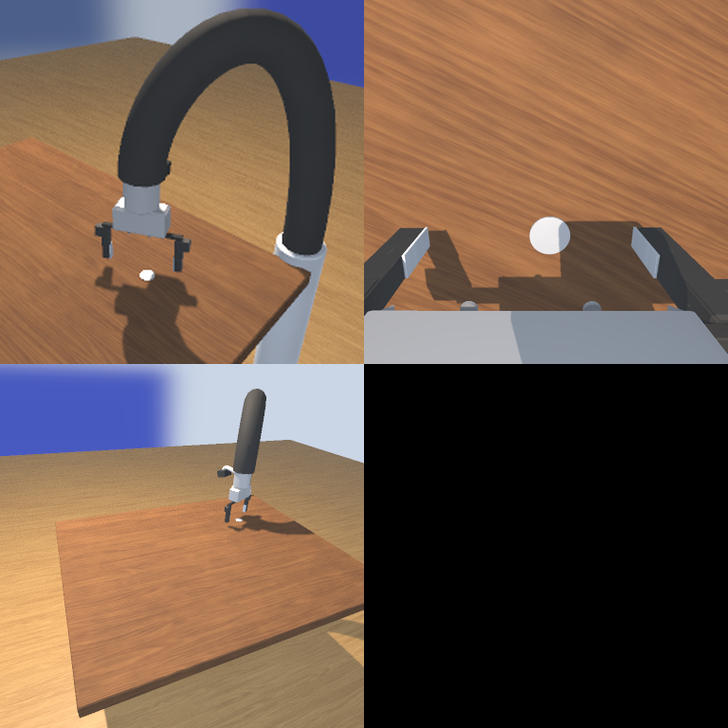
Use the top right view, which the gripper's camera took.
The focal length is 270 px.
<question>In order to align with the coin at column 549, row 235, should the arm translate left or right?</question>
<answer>Going by the photo, right.</answer>
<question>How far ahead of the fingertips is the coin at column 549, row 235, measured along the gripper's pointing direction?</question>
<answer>1.5 centimeters forward.</answer>
